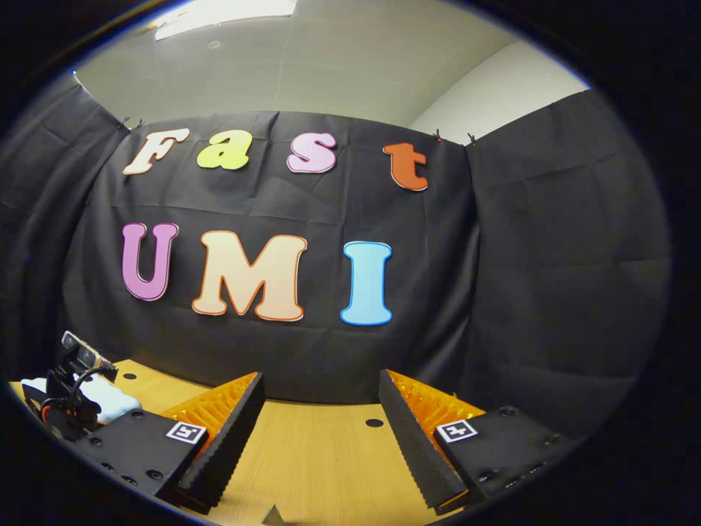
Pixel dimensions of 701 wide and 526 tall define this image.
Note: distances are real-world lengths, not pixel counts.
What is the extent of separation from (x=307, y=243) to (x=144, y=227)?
594mm

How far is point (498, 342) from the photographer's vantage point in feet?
2.203

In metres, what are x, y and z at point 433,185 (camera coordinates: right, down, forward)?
(0.343, -0.353, 0.859)

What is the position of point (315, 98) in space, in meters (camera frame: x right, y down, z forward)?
(-0.249, -1.684, 1.574)

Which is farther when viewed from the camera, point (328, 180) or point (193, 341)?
point (328, 180)

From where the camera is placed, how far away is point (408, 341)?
0.737m

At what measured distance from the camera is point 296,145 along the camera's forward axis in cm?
76.2

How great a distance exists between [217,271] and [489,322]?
96.8 centimetres

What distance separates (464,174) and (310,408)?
1225 millimetres

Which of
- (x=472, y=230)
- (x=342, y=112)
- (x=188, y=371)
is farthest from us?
(x=342, y=112)

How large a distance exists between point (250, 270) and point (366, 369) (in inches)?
20.40

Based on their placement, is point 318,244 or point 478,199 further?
point 478,199

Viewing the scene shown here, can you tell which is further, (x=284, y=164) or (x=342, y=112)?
(x=342, y=112)

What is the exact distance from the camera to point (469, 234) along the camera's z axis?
881 mm

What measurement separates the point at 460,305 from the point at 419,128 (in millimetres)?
1768

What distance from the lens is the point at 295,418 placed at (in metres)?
0.527

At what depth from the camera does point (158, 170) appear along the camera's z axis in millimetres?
615

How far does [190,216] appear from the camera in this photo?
2.069ft

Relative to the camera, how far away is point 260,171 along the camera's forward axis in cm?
71.4

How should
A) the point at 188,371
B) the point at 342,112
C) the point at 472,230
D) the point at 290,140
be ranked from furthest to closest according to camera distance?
1. the point at 342,112
2. the point at 472,230
3. the point at 290,140
4. the point at 188,371

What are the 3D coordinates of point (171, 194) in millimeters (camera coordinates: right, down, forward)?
(-633, -290, 619)

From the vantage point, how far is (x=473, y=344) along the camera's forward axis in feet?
2.522

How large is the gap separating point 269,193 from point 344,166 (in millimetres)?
296
